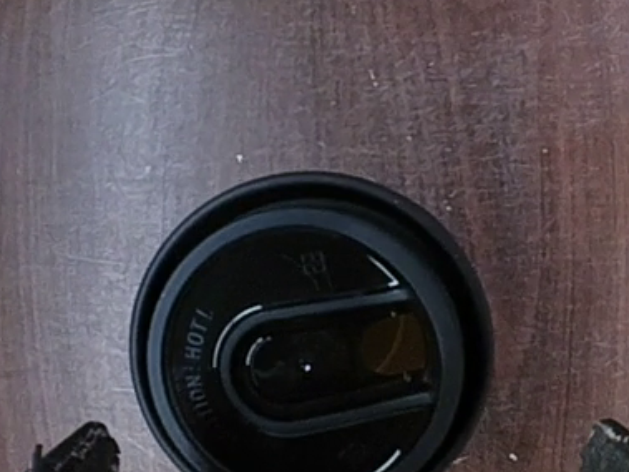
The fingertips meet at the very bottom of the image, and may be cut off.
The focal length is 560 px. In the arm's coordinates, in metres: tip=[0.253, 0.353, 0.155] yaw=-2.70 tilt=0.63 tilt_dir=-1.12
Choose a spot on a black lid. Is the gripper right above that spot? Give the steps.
Black lid: at (309, 351)
Going straight down, the gripper lands at: (351, 433)
Error right in the image ≈ -0.010 m
Error up in the image ≈ 0.019 m
Image right, in the arm's axes = (cos(yaw), sin(yaw)) = (cos(-2.70), sin(-2.70)) = (-0.904, -0.427)
Image up, in the arm's axes = (-sin(yaw), cos(yaw)) = (0.427, -0.904)
Move = error right · image right + error up · image up = -0.010 · (-0.904, -0.427) + 0.019 · (0.427, -0.904) = (0.017, -0.013) m
Target = tip + move = (0.253, 0.353) + (0.017, -0.013) = (0.270, 0.340) m
Distance to move = √(0.017² + (-0.013)²) = 0.021 m
Lined up (within 0.02 m)? 0.021 ≥ 0.02, so no
